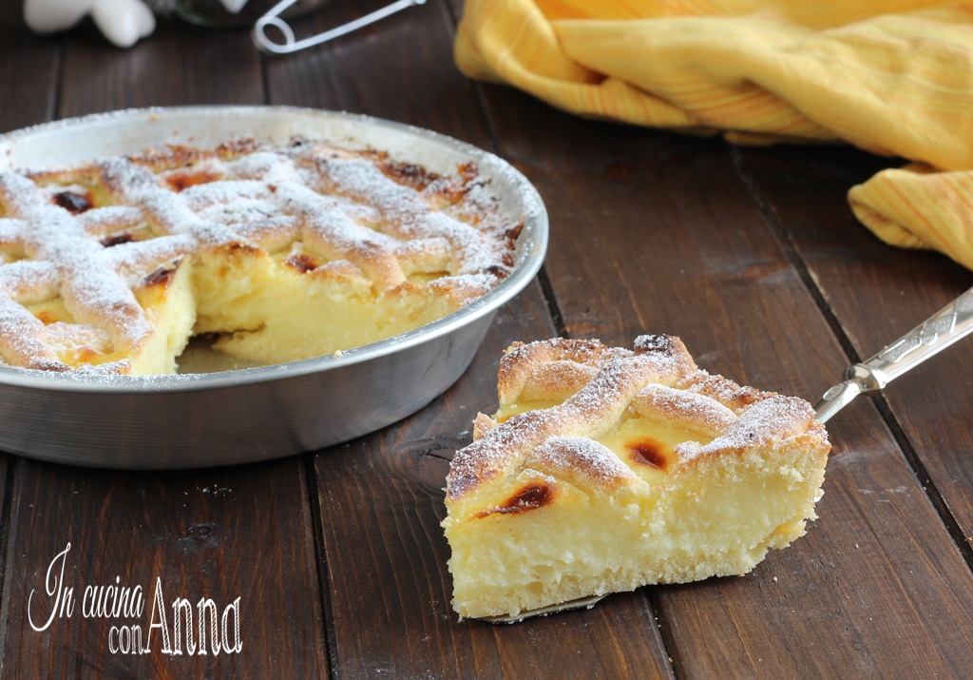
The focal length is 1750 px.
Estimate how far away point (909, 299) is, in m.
0.68
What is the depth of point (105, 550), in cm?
54.6
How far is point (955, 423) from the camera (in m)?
0.61
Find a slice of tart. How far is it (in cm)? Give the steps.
Location: (623, 476)
Edge pixels: (448, 511), (825, 437)
Apparent size = √((825 - 448)² + (511 - 437)²) = 384 px
Physical size ≈ 11.5 cm
Distance = focal length · physical size / apparent size = 1750 · 11.5 / 384 = 52.4 cm
